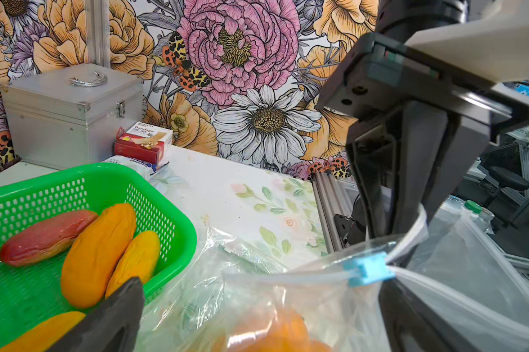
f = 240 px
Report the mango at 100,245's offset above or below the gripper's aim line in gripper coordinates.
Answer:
down by 0.184 m
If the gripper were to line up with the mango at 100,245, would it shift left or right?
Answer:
left
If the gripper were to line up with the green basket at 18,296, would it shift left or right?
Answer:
left
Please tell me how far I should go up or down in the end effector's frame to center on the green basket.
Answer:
down by 0.220 m
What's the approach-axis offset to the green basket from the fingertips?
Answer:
0.147 m
